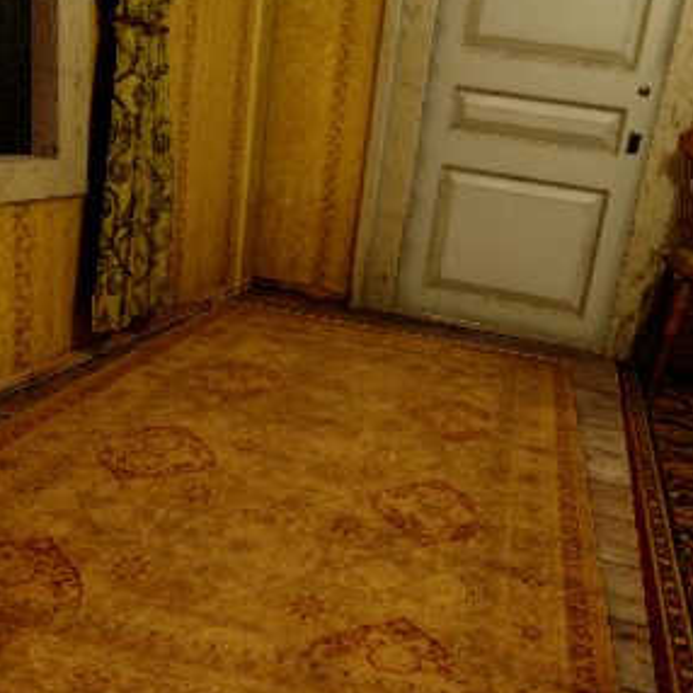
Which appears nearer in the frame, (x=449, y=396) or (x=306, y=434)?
(x=306, y=434)

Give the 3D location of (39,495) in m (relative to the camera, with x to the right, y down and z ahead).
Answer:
(-0.72, 0.35, 1.90)

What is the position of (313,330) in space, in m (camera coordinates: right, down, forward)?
(-0.13, -0.07, 3.50)

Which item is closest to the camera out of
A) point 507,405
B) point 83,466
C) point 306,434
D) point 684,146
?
point 83,466

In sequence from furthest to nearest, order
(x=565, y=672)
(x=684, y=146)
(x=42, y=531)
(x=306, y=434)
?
(x=684, y=146) > (x=306, y=434) > (x=42, y=531) > (x=565, y=672)

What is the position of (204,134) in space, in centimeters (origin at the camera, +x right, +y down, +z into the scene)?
(-59, -90, 336)

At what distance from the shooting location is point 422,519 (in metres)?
1.98

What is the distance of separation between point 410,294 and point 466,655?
2663 mm

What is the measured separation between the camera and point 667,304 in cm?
359

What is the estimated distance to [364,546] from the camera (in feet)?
6.00

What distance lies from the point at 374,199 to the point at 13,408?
2060 mm

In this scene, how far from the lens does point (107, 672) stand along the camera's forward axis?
136 centimetres

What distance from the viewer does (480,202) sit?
3.78 metres

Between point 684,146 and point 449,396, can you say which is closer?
point 449,396

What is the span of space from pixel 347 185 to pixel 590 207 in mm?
1194

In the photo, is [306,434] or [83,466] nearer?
[83,466]

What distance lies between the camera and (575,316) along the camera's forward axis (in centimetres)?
380

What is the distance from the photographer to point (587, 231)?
12.0ft

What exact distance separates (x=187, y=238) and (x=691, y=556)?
7.76ft

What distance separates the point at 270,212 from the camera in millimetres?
4067

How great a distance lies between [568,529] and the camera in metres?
2.01

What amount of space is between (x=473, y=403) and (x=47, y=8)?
1872mm

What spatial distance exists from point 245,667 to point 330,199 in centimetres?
287
